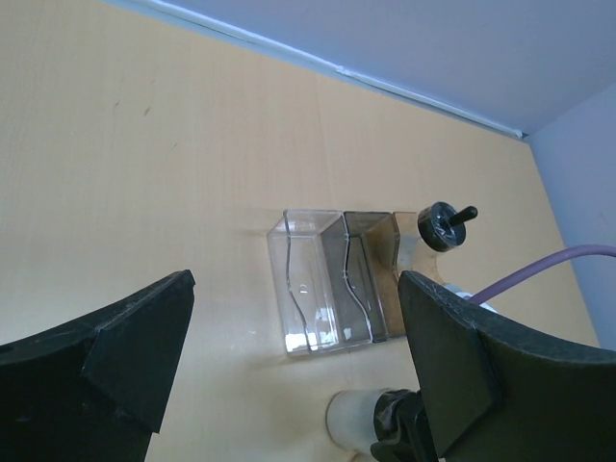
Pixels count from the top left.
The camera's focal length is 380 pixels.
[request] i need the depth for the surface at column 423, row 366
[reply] ~12.3 cm
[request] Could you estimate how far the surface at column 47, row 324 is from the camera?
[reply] ~33.6 cm
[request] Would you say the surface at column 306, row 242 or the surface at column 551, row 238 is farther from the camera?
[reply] The surface at column 551, row 238
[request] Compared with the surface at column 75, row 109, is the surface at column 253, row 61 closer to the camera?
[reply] No
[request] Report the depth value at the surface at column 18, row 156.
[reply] ~37.3 cm
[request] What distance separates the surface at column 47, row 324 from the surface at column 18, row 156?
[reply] ~17.3 cm
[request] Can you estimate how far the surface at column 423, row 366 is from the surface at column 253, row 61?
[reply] ~55.8 cm
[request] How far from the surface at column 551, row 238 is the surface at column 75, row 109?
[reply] ~87.6 cm
